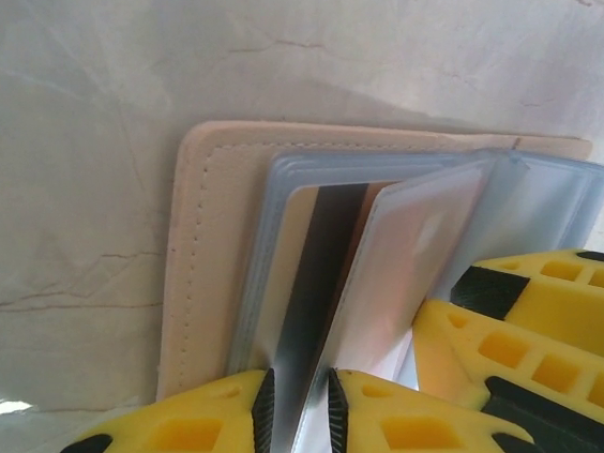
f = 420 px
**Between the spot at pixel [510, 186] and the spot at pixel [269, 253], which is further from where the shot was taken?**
The spot at pixel [510, 186]

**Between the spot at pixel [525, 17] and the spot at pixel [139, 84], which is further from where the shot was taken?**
The spot at pixel [525, 17]

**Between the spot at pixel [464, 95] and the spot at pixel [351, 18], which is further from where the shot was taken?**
The spot at pixel [464, 95]

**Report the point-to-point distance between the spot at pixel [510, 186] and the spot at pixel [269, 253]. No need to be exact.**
9 centimetres

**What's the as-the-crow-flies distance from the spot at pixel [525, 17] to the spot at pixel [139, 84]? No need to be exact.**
9 centimetres

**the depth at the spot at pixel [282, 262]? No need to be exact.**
8 centimetres

